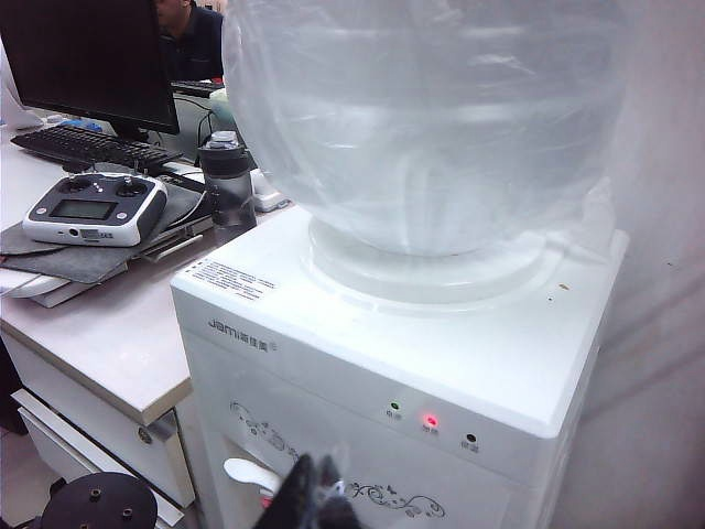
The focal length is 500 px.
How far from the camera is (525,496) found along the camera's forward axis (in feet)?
0.93

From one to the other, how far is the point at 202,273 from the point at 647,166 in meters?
0.40

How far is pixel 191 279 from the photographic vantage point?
0.39 metres

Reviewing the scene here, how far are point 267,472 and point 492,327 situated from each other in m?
0.24

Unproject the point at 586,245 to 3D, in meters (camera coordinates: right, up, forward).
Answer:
(0.183, 0.014, 0.405)

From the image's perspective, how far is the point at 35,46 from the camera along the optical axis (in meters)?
1.08

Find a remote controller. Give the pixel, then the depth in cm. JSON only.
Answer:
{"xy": [95, 206], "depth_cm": 74.2}

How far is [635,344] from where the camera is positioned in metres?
0.53

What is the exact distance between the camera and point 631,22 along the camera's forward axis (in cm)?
26.4

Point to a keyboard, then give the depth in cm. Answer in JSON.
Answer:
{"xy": [83, 143], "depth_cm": 111.2}

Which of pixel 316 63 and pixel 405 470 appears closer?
pixel 316 63

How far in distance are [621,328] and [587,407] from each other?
119mm

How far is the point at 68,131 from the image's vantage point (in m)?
1.20

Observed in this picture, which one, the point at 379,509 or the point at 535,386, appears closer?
the point at 535,386

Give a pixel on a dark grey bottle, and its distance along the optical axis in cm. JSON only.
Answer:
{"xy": [230, 181], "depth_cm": 75.8}

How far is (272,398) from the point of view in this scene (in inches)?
14.74

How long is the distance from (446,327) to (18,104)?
142.0 cm

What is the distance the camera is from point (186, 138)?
45.54 inches

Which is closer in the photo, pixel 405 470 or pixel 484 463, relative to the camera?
pixel 484 463

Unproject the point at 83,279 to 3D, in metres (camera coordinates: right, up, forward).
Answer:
(-0.364, -0.022, 0.665)
